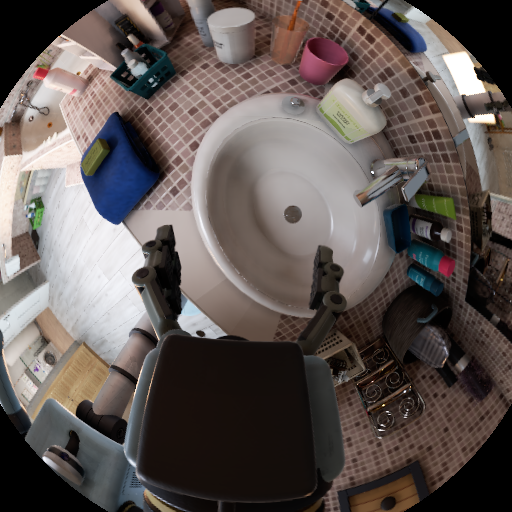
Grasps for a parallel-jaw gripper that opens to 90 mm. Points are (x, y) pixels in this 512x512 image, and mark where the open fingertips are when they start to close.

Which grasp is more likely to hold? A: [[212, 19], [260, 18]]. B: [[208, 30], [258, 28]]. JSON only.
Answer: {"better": "B", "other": "slips"}

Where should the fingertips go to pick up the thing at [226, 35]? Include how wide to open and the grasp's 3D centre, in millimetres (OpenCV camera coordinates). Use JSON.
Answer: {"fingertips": [[207, 31], [258, 25]], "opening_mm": 90, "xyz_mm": [-41, -403, 117]}

